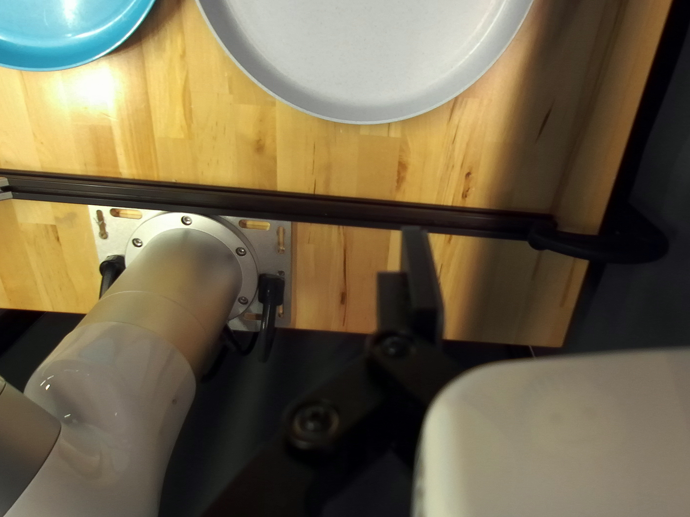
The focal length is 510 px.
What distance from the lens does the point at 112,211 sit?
0.474m

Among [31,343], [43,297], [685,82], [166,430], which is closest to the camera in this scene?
[166,430]

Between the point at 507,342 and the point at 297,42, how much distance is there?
35.2 centimetres

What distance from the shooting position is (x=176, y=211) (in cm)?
46.9

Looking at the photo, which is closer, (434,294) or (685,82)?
(434,294)

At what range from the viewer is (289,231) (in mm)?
477

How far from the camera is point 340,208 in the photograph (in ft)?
1.482

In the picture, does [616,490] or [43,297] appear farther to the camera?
[43,297]

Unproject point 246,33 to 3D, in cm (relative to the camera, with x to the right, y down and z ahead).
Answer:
(-7.5, -17.4, 39.4)

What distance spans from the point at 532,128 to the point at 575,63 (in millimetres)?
57

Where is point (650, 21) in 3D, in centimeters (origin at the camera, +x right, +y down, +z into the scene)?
(23.0, -17.8, 37.4)

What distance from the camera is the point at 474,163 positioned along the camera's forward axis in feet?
1.428

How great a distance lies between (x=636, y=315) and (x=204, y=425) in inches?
19.10

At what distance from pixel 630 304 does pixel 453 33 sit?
1.032ft

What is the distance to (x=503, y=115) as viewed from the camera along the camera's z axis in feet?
1.358

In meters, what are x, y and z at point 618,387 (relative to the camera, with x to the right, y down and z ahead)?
(0.040, 0.019, 0.072)

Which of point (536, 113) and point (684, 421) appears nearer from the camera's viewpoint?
point (684, 421)

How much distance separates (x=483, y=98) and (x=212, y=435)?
1.531ft

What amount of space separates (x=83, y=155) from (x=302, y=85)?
207 mm

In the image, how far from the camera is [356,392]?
100 mm

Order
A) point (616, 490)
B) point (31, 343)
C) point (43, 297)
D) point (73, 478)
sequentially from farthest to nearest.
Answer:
point (31, 343), point (43, 297), point (73, 478), point (616, 490)

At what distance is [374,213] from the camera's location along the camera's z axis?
45.0cm

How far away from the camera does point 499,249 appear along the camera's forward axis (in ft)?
1.545
